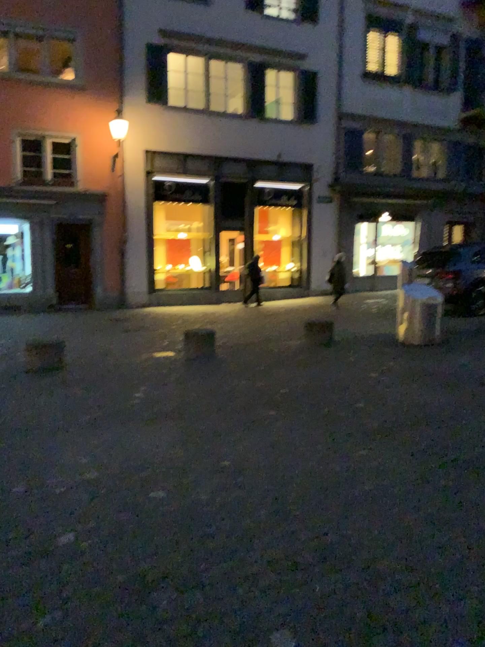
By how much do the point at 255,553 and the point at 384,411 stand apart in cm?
264

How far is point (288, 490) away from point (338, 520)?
0.45m

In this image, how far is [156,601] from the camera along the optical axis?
2.08 m

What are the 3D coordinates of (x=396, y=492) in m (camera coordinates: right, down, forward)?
(0.89, 1.01, 3.06)

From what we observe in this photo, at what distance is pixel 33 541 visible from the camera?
260 cm

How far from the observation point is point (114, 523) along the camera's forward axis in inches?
109

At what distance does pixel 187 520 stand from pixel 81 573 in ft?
2.04

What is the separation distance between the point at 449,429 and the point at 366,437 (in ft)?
2.19

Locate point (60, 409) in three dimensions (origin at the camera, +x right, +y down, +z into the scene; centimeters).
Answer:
(-168, 86, 498)

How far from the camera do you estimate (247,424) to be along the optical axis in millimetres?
4477

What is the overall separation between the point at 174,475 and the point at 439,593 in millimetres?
1769

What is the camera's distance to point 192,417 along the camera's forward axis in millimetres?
4730

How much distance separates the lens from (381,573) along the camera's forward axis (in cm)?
225

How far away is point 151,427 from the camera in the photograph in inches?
175

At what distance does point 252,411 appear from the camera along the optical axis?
191 inches

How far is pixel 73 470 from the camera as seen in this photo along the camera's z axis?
353 centimetres

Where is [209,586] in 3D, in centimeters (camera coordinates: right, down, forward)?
(-13, 110, 218)
